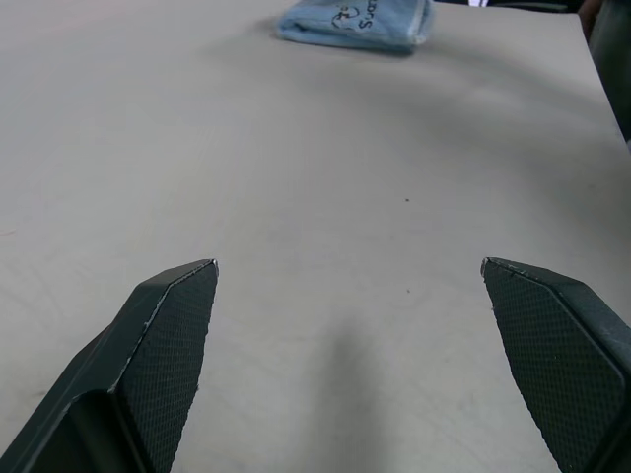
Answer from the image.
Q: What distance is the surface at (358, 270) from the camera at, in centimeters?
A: Its depth is about 17.0 cm.
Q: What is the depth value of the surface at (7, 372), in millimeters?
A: Close to 138 mm.
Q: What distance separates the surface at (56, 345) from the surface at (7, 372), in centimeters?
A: My estimate is 1.7 cm.
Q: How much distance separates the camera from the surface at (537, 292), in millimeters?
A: That's 77 mm.
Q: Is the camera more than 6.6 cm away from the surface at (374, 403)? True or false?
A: True.
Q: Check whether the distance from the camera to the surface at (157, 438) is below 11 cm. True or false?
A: True.
